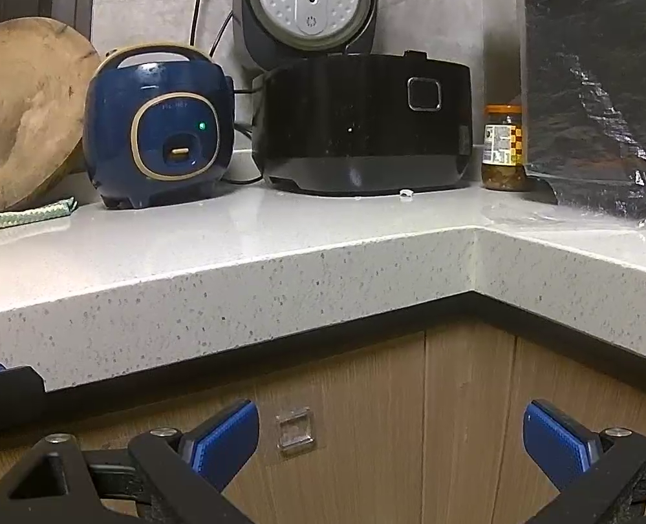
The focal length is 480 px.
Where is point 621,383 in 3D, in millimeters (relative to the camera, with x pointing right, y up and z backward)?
(192, -78, -261)

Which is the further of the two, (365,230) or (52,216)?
(52,216)

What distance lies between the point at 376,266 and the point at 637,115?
11.04 inches

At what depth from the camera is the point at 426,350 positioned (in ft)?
1.216

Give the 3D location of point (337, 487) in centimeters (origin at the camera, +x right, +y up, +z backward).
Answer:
(0.8, -18.3, -36.2)

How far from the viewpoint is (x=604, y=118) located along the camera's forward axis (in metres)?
0.380

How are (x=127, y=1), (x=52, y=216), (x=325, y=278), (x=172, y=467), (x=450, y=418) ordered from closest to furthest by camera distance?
(x=172, y=467) < (x=325, y=278) < (x=450, y=418) < (x=52, y=216) < (x=127, y=1)

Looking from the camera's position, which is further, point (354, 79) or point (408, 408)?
point (354, 79)

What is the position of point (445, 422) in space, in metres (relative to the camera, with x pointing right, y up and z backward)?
(0.106, -0.141, -0.395)

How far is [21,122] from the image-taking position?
0.597m

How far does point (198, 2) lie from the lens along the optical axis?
731mm

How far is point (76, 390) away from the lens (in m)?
0.248

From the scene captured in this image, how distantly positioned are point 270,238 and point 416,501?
0.916 feet

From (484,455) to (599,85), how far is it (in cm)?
36.6

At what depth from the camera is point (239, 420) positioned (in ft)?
0.373

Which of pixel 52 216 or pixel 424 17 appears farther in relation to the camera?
pixel 424 17

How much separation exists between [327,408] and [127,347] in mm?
156

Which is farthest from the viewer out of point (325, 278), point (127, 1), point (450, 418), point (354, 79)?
point (127, 1)

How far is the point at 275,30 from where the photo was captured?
720mm

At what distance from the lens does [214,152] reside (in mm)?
588

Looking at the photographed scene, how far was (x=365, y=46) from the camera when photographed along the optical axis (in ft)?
2.616

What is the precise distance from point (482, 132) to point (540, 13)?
262 mm

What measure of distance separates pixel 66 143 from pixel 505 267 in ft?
2.023
